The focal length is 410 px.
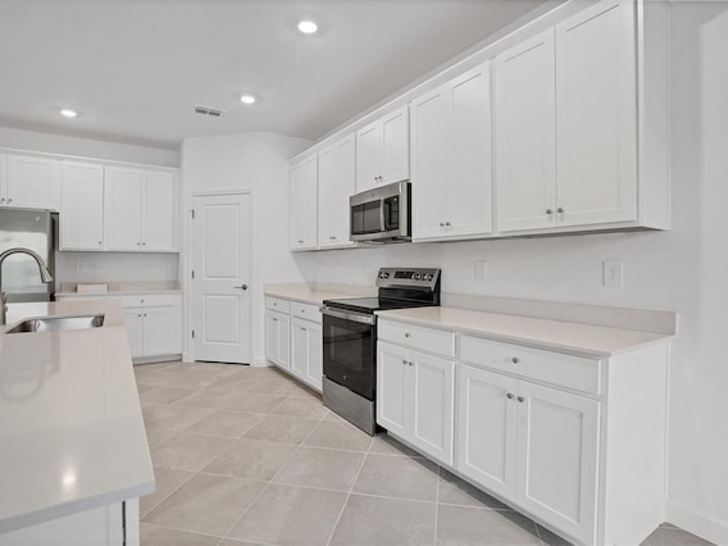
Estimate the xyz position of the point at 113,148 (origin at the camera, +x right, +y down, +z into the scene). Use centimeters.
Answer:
(-301, -150, 501)

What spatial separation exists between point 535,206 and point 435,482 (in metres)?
1.54

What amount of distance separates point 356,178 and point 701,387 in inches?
105

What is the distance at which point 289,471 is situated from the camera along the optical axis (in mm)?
2340

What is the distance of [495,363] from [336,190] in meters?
2.40

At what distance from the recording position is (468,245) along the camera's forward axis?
2801 millimetres

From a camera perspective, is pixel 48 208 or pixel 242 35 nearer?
pixel 242 35

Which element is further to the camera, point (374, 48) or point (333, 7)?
point (374, 48)

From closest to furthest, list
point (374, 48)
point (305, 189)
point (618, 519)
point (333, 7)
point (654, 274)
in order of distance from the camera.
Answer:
point (618, 519)
point (654, 274)
point (333, 7)
point (374, 48)
point (305, 189)

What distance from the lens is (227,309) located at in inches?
185

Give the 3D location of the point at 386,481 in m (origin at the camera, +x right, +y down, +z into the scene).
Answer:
(0.12, 1.13, 2.22)

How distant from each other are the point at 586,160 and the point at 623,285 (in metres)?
0.63

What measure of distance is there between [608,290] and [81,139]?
5.55m

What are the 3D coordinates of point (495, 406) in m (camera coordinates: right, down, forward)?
(0.61, 0.62, 1.89)

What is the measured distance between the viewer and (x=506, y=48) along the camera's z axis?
2159mm

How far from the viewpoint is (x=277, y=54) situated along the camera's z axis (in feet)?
9.64

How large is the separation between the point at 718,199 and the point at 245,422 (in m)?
3.06

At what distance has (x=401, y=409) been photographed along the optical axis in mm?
2501

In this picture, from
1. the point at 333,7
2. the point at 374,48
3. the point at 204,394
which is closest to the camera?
the point at 333,7

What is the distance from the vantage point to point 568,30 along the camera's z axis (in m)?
1.87

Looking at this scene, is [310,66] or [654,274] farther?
[310,66]

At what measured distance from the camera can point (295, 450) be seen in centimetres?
259

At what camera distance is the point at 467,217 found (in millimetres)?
2420
